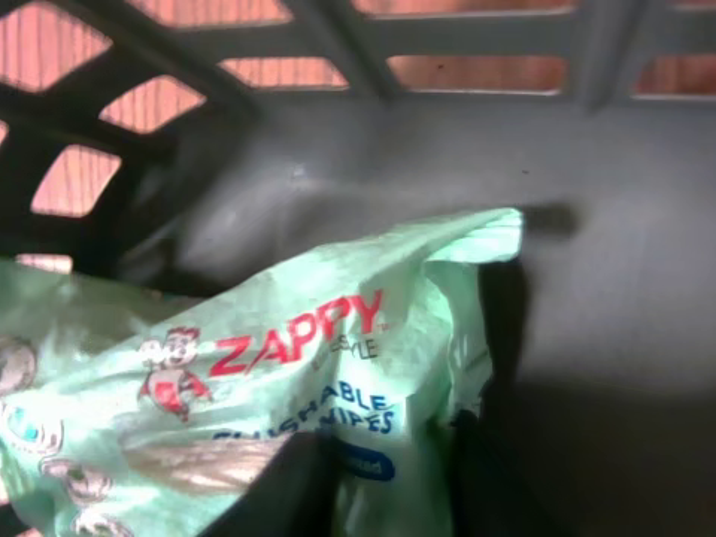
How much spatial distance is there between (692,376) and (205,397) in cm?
11.1

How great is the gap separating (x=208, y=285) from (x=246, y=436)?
77 millimetres

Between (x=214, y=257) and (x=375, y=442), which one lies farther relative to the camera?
(x=214, y=257)

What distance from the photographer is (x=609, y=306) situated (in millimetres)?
118

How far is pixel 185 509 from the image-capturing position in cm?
9.2

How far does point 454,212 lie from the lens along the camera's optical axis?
0.13 metres

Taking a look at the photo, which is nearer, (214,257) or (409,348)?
(409,348)

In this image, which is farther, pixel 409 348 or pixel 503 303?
pixel 503 303

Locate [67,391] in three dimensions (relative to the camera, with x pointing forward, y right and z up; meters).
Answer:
(0.107, -0.062, -0.026)

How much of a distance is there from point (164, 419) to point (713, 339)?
0.407 ft

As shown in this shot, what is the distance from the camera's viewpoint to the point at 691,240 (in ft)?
0.36

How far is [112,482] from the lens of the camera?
0.10 meters

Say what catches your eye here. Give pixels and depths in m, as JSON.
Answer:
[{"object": "grey basket", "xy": [677, 224], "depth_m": 0.112}, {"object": "pale green wipes pack", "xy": [245, 372], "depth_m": 0.092}]

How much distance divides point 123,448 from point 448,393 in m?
0.07

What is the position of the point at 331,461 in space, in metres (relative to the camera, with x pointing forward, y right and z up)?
(0.083, -0.004, -0.033)

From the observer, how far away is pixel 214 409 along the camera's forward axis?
0.09 metres

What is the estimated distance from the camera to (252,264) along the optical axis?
15.2 cm

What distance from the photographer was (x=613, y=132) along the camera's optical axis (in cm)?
11.6
